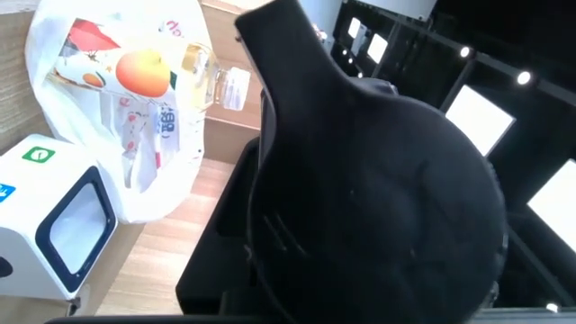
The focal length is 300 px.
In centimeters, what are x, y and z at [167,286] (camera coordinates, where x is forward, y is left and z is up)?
(57.2, 23.5, -24.8)

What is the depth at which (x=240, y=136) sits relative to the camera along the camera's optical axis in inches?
35.82

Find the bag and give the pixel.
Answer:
(101, 115)

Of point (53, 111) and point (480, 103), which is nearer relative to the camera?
point (53, 111)

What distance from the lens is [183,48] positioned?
9.74 inches

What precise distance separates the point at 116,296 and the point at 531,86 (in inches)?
128.76

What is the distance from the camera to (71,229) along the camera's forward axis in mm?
251

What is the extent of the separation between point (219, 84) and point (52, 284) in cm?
21.6

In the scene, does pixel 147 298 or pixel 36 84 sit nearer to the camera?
pixel 36 84

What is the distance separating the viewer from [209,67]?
0.846 feet

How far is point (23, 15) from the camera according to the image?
0.220m

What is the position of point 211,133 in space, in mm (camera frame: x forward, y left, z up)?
(901, 231, 83)

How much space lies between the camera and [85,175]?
0.839 ft

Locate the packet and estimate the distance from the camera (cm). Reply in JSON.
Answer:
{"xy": [133, 130], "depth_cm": 46.2}

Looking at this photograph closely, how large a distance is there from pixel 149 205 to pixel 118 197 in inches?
3.64

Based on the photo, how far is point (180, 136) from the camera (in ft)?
1.632

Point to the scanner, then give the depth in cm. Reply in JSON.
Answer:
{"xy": [55, 224], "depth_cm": 22.5}

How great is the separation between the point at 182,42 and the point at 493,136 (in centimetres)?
308.6

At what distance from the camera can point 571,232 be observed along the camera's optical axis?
2.085 m

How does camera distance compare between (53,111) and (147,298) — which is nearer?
(53,111)
